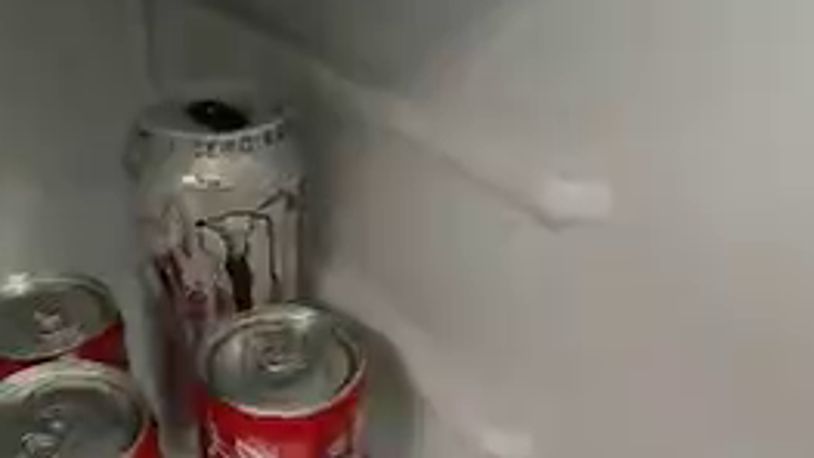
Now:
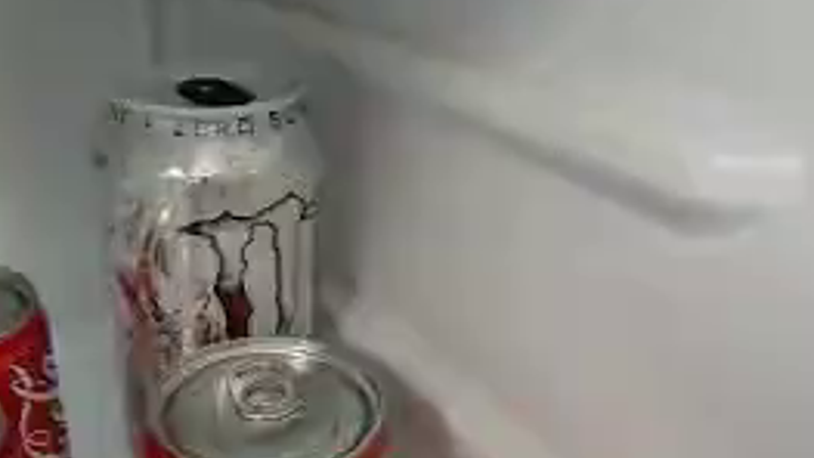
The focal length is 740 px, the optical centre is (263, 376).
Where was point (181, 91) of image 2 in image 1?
[190, 112]
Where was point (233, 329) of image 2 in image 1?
[239, 294]
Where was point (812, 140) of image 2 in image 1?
[611, 175]
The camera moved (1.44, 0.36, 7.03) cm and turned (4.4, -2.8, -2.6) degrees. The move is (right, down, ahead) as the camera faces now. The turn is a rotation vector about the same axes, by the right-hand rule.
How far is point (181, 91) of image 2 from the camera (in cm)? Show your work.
Match in image 1: (190, 112)
Lens distortion: small
With the camera's turn undone = (190, 112) rotated by (-4.4, 2.8, 2.6) degrees = (238, 173)
Disparity in y = 173 - 91 = 82 px
Pixels from centre = 173 - 376 = -203 px
Depth = (focal length * move down - pixels from centre * move ahead) / disparity = (740 * 0.36 - (-203) * 7.03) / 82 = (266.4 - (-1427.09)) / 82 = 1693.49 / 82 = 20.7 cm
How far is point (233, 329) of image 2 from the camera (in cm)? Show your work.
Match in image 1: (239, 294)
Lens distortion: small
With the camera's turn undone = (239, 294) rotated by (-4.4, 2.8, 2.6) degrees = (278, 351)
Disparity in x = 278 - 233 = 45 px
Pixels from centre = 278 - 263 = 15 px
Depth = (focal length * move right - pixels from centre * move ahead) / disparity = (740 * 1.44 - 15 * 7.03) / 45 = (1065.6 - 105.45) / 45 = 960.15 / 45 = 21.3 cm
